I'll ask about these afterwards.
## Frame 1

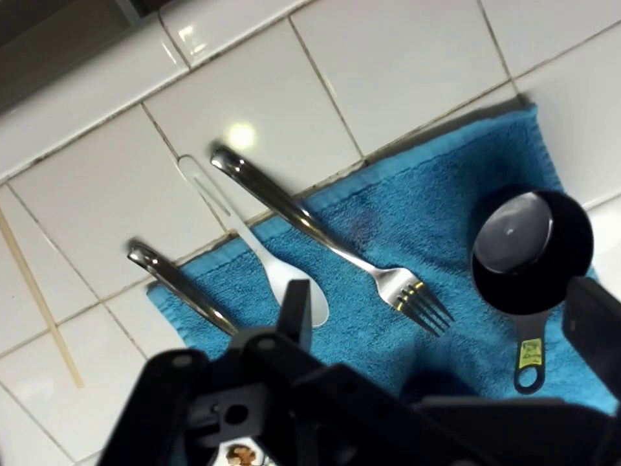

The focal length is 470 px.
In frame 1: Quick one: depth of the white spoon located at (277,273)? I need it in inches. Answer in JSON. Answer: {"answer_in": 13.6}
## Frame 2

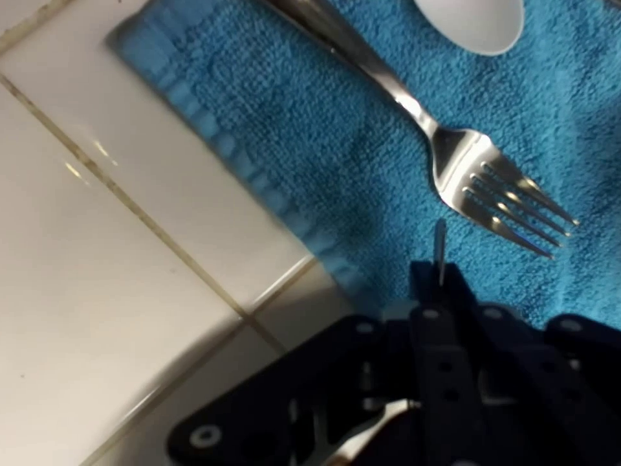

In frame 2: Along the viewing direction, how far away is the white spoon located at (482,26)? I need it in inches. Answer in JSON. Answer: {"answer_in": 6.4}
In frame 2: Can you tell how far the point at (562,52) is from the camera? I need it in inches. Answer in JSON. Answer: {"answer_in": 7.2}
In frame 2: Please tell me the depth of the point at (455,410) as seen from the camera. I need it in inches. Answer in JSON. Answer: {"answer_in": 3.2}
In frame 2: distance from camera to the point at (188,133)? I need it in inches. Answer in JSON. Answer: {"answer_in": 6.2}
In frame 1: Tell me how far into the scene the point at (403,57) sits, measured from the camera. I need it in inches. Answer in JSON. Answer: {"answer_in": 12.0}
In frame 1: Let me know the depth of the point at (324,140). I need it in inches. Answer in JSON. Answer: {"answer_in": 12.7}
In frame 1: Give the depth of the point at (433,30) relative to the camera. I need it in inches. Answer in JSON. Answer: {"answer_in": 11.8}
